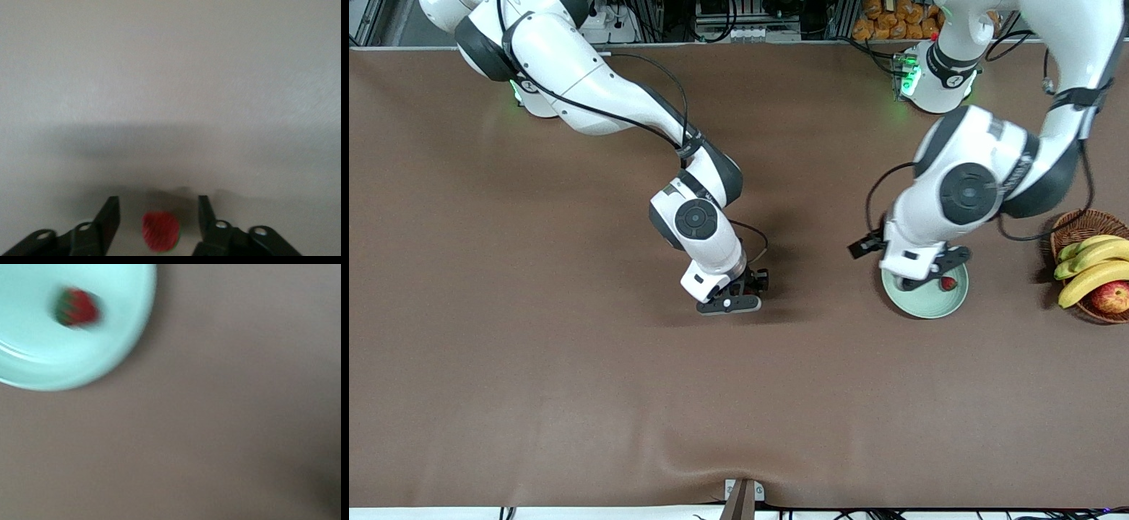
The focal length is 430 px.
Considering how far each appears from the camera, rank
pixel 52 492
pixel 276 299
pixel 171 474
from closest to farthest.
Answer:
pixel 276 299 → pixel 171 474 → pixel 52 492

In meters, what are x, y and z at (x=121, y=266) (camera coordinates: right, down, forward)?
(-0.037, -0.096, 0.329)

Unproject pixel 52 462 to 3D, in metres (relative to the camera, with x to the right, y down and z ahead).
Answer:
(-0.112, 0.067, 0.412)

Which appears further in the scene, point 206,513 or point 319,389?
point 206,513

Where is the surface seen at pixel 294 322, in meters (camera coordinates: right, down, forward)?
(0.097, -0.054, 0.330)

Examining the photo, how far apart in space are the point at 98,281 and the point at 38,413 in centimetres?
13.8

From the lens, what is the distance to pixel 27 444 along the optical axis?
0.409 metres

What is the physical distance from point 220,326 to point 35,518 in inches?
10.69

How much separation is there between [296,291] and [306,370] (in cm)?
6.3

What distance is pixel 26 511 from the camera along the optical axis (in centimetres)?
43.8

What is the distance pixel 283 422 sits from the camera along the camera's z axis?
0.360m

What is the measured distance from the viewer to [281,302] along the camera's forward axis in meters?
0.327

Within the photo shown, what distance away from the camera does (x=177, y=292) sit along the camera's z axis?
0.337 m

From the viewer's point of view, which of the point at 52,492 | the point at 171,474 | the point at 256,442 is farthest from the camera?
the point at 52,492

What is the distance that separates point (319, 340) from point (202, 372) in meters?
0.097

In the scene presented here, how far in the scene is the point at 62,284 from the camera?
0.343m

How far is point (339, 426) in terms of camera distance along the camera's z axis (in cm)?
35.4

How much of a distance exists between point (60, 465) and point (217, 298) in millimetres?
216

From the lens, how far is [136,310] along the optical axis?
328mm

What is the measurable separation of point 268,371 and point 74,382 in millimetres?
160

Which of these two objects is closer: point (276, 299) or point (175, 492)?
point (276, 299)

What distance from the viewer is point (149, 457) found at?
0.392 meters

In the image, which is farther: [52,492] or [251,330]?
[52,492]
